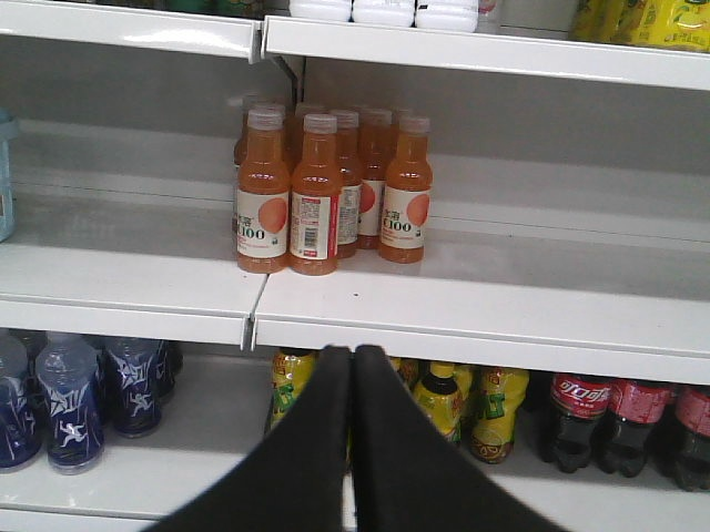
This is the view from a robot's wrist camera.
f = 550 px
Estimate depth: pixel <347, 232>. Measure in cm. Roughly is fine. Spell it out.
Seventy-four centimetres.
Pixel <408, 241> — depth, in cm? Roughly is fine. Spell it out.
Seventy-five centimetres.
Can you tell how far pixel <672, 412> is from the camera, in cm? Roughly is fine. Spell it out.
Eighty-one centimetres.
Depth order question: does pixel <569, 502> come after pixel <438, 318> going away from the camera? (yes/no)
Yes.
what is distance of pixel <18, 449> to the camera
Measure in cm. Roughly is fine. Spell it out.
Seventy-four centimetres.
